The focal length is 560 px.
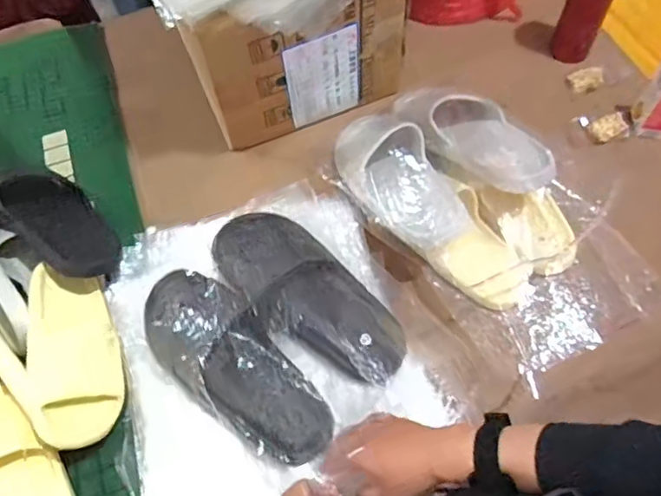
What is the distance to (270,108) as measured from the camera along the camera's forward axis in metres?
0.800

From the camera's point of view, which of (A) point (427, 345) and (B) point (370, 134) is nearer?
(A) point (427, 345)

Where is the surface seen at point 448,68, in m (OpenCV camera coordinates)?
(0.209, -0.318, 1.003)

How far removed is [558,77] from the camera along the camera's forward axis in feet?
2.975

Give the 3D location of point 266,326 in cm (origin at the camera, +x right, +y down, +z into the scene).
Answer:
(-6.8, 8.4, 60.4)

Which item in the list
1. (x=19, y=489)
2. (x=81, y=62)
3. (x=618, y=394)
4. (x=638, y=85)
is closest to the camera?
(x=19, y=489)

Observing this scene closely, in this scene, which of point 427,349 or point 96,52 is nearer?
point 427,349

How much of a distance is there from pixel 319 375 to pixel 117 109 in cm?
54.9

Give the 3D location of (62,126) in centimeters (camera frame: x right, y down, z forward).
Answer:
(-41.5, -18.9, 87.6)

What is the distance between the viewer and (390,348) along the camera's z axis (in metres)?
0.646

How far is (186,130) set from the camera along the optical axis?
86.8cm

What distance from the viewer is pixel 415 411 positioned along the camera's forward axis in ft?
2.047

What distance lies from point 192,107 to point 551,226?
557 millimetres

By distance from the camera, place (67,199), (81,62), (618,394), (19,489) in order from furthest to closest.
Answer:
(81,62) → (67,199) → (618,394) → (19,489)

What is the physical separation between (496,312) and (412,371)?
11.6 cm

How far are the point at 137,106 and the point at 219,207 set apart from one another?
24.7 centimetres

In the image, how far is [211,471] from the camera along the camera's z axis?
628 millimetres

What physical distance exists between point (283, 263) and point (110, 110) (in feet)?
1.473

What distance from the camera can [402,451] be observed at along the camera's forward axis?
1.727 feet

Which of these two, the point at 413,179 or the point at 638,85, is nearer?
the point at 413,179

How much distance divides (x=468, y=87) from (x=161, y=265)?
2.039ft

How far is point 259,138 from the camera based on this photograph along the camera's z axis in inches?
32.43

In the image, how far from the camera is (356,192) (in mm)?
751
